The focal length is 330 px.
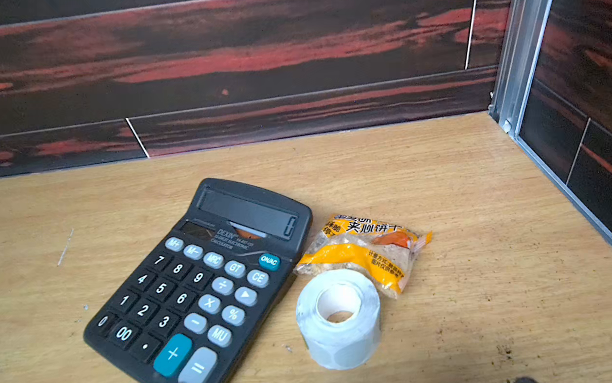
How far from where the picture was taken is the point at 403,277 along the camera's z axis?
0.207 metres

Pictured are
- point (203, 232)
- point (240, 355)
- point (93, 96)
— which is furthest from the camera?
point (93, 96)

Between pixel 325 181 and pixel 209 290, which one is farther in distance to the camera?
pixel 325 181

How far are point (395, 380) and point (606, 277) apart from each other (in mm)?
169

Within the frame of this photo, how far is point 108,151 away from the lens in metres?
0.494

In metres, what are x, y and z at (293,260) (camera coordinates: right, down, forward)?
(-0.007, 0.047, 0.238)

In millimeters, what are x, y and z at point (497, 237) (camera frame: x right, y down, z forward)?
(159, 35, 249)

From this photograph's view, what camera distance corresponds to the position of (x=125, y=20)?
0.395 m

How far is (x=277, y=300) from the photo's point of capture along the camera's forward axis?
0.228 metres

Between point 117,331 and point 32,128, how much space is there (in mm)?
361

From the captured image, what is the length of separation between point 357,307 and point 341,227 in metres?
0.081

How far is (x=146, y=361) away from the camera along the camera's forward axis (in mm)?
214

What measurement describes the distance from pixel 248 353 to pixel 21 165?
47.3cm

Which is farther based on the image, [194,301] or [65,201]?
[65,201]

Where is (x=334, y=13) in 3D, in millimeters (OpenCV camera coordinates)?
(36, -191, 386)

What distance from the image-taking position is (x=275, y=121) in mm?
460

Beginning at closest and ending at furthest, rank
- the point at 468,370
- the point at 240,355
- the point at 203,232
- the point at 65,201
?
the point at 468,370, the point at 240,355, the point at 203,232, the point at 65,201

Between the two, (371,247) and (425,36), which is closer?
(371,247)

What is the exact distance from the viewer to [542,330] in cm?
18.7

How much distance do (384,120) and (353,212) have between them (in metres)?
0.201

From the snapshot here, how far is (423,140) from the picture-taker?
37.9 cm

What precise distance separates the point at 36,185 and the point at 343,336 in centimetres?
44.0

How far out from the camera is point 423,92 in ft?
1.431
